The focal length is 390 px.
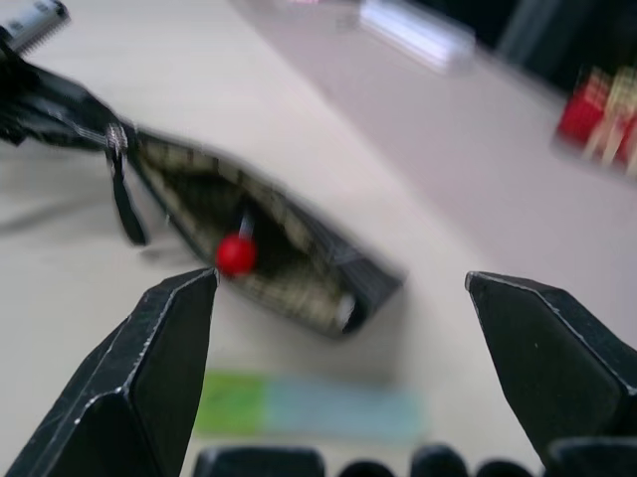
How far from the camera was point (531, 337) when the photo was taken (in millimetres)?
77

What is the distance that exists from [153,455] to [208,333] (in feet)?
0.120

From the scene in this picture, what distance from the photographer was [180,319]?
0.245ft

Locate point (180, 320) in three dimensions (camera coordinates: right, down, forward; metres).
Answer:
(-0.025, 0.016, 0.075)

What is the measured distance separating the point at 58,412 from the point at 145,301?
0.92 inches

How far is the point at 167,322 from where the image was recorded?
69mm

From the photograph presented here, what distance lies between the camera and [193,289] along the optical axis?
0.085 m

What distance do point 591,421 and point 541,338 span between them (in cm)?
1.6

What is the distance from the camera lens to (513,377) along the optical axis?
83mm

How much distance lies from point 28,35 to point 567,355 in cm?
29.6

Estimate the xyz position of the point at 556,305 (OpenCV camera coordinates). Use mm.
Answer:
(46, 13, 73)

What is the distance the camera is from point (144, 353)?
0.204 ft

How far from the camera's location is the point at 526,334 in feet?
0.257

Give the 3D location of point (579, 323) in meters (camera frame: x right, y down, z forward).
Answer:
(0.047, 0.015, 0.068)

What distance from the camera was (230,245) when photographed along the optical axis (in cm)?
22.8

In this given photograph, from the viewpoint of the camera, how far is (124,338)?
65 millimetres
